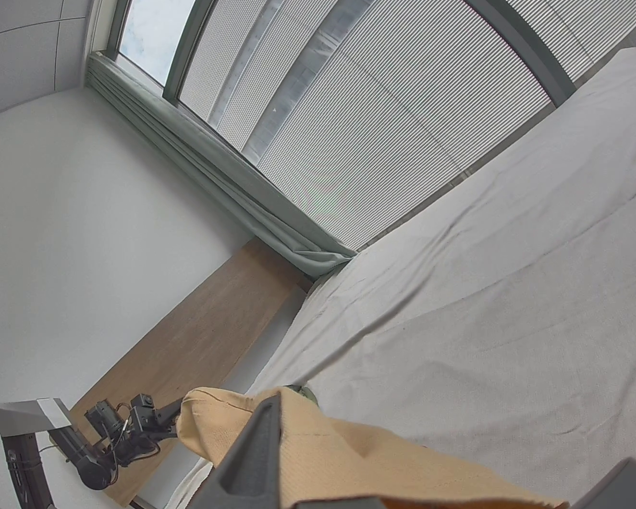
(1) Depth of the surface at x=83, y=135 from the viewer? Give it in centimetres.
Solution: In this image, the depth of the surface at x=83, y=135 is roughly 115.3 cm.
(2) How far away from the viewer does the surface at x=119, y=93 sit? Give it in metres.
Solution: The surface at x=119, y=93 is at a depth of 1.251 m.
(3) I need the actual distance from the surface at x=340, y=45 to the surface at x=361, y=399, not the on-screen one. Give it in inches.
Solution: The surface at x=361, y=399 lies at a distance from the surface at x=340, y=45 of about 52.9 in.
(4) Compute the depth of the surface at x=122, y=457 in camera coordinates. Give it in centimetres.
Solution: The distance from the camera to the surface at x=122, y=457 is 28.0 cm.
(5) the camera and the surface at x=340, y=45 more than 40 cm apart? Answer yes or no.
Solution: yes
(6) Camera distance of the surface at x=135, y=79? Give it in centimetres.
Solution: The surface at x=135, y=79 sits 122.6 cm from the camera.
